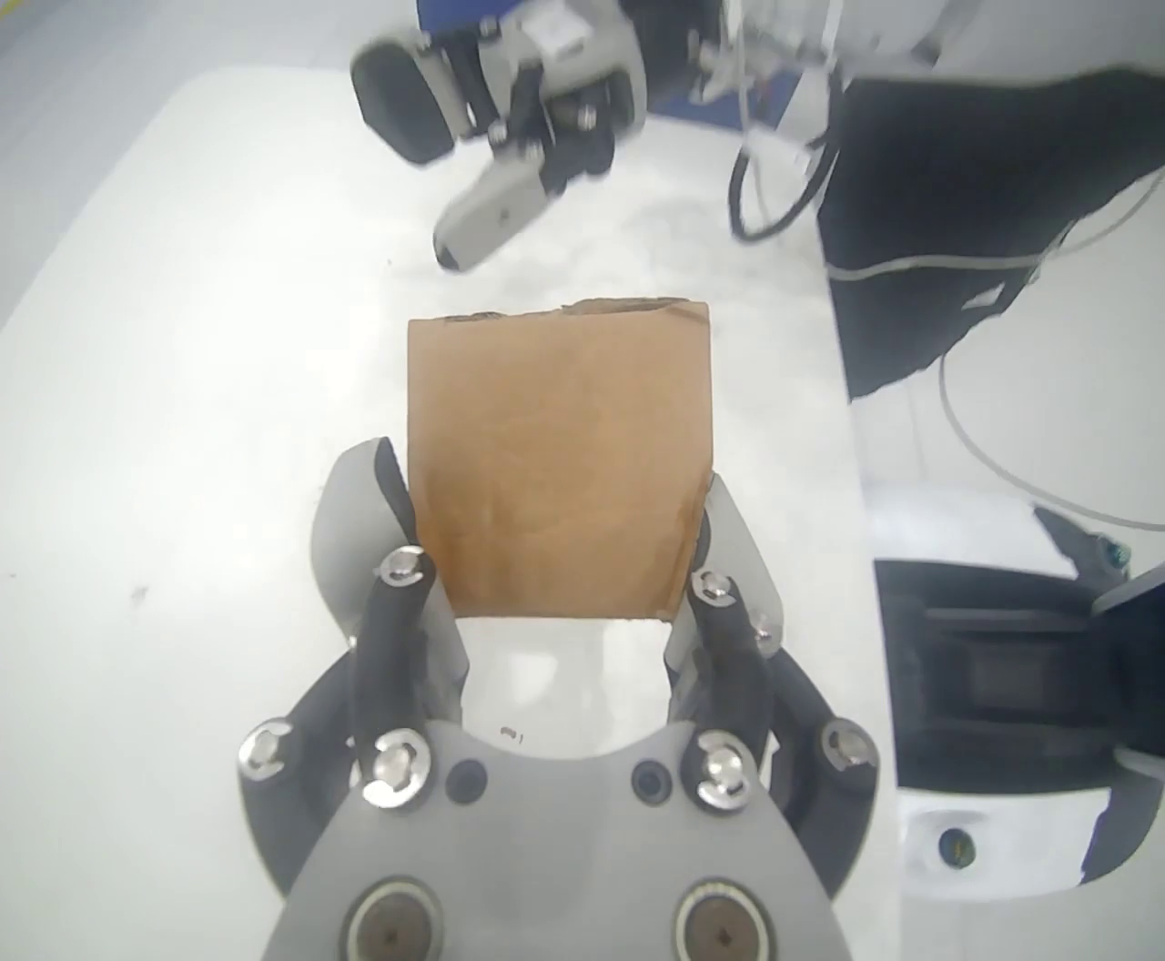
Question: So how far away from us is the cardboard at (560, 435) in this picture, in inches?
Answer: Depth: 4.2 inches.

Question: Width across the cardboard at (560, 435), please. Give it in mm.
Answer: Approximately 76 millimetres.

